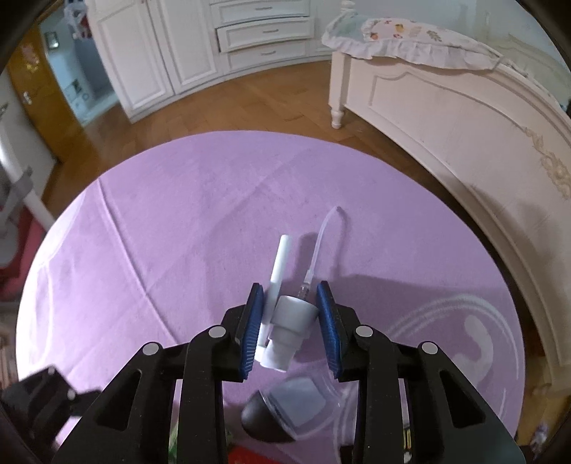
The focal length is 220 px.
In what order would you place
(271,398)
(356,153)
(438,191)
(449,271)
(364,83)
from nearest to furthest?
(271,398), (449,271), (356,153), (364,83), (438,191)

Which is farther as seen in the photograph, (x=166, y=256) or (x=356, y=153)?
(x=356, y=153)

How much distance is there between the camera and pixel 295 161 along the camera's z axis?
0.546ft

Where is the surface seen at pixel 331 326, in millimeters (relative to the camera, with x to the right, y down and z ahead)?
(19, 37, 85)

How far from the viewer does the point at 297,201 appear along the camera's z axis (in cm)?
15.1

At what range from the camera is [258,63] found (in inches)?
58.78

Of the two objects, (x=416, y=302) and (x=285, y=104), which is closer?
(x=416, y=302)

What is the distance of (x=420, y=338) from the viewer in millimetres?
104

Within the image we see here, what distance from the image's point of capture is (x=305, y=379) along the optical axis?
10.3 centimetres

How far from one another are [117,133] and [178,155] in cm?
193.1

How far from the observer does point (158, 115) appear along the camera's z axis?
1.339m

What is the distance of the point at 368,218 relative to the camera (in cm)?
14.2

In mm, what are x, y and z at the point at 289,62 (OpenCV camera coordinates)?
(50, -1644, 1607)

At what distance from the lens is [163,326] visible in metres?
0.119

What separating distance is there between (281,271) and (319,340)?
0.147 feet

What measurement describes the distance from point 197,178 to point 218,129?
1.171 m

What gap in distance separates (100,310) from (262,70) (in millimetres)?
2132
